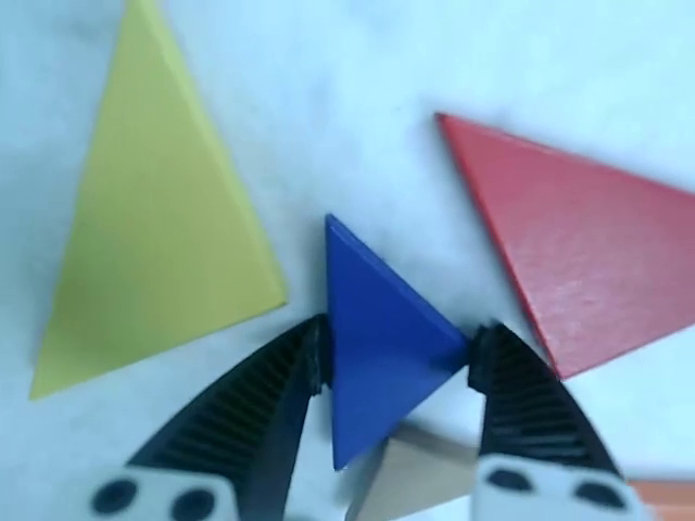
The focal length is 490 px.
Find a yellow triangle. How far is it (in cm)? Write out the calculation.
Location: (169, 263)
Edges: (78, 195), (266, 240)
Size in pixels = sqrt((266 - 78)^2 + (240 - 195)^2) = 193 px
True size ≈ 4.1 cm
Depth = focal length * true size / size in pixels = 490 * 4.1 / 193 = 10.4 cm
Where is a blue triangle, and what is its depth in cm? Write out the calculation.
Location: (396, 350)
Edges: (334, 342), (465, 337)
Size in pixels = sqrt((465 - 334)^2 + (342 - 337)^2) = 131 px
True size ≈ 3.0 cm
Depth = focal length * true size / size in pixels = 490 * 3.0 / 131 = 11.2 cm
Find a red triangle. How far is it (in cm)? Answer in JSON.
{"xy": [594, 239], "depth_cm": 10.2}
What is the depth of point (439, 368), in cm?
11.4
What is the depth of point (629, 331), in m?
0.108
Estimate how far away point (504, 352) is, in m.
0.106
